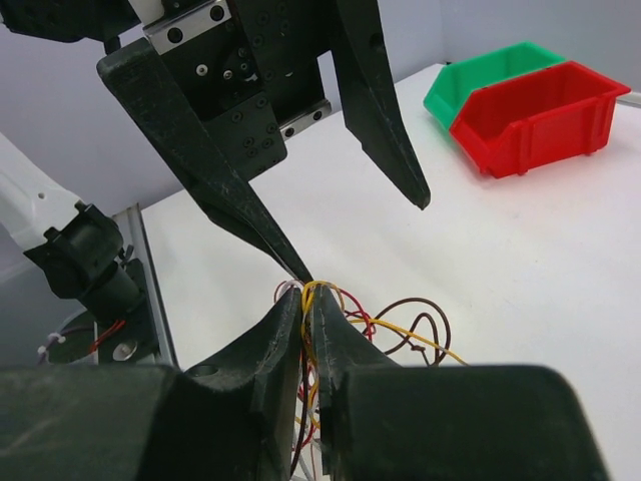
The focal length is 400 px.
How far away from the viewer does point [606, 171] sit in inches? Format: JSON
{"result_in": 18.7}
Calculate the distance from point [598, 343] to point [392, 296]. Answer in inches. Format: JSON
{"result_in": 7.3}
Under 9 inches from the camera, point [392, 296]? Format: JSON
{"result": false}
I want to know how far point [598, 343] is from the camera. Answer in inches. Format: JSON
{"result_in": 12.8}
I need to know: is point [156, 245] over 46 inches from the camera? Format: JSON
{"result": false}
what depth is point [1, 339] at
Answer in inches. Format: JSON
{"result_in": 21.9}
